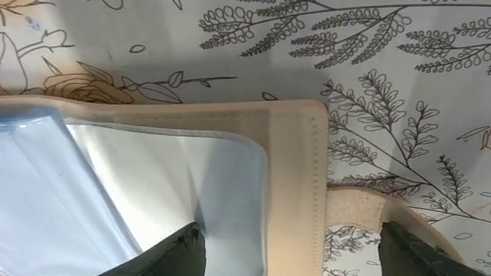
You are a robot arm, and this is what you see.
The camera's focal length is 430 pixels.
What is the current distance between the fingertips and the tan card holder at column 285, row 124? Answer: roughly 4.3cm
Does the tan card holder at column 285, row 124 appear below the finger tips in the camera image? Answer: no
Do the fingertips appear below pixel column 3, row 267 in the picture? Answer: no
